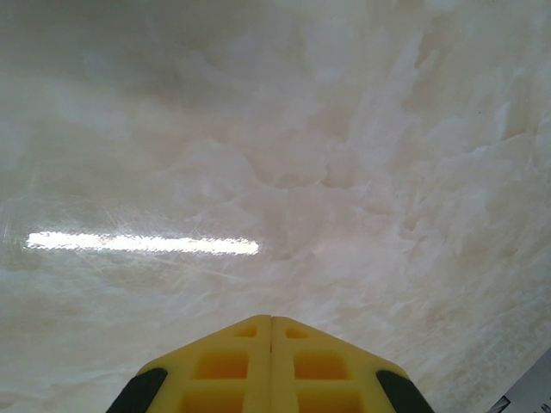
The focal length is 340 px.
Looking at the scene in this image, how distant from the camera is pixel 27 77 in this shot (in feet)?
0.304

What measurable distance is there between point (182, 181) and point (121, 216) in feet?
0.084

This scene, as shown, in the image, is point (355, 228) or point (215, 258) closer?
point (215, 258)

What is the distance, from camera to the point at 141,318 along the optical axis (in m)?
0.156

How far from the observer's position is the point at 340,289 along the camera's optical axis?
0.692ft

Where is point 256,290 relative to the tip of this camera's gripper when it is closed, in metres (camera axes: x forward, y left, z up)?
(0.085, 0.008, -0.008)

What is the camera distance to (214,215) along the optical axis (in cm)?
14.3

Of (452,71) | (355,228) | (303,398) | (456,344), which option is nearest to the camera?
(303,398)

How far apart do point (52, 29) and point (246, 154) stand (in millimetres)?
71

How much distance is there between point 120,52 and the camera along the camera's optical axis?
9.9 centimetres

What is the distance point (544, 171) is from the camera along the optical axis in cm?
24.0

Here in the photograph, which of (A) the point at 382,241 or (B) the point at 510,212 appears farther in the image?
(B) the point at 510,212

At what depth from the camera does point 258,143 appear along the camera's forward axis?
0.437ft

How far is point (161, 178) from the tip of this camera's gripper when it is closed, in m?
0.068

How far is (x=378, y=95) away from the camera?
0.145m

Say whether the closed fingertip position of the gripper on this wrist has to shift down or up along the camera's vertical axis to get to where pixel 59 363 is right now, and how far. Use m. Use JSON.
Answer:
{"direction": "down", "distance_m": 0.035}

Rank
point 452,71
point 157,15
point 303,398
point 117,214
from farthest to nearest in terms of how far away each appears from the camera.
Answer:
1. point 452,71
2. point 117,214
3. point 157,15
4. point 303,398

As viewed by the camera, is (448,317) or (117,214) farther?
(448,317)

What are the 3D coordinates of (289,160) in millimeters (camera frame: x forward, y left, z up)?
(144, -8, 21)

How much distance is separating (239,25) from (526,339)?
56.7 cm

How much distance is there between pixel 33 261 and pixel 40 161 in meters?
0.040

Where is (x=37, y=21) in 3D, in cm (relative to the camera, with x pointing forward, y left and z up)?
(8.8, 6.1, 4.9)

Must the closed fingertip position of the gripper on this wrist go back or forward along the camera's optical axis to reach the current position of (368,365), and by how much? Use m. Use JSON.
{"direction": "back", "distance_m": 0.027}

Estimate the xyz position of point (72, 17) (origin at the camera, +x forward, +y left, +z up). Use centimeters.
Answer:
(9.0, 5.3, 5.2)

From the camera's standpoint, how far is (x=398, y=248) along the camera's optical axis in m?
0.213

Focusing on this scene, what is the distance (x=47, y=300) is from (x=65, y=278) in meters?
0.012

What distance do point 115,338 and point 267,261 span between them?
7.9cm
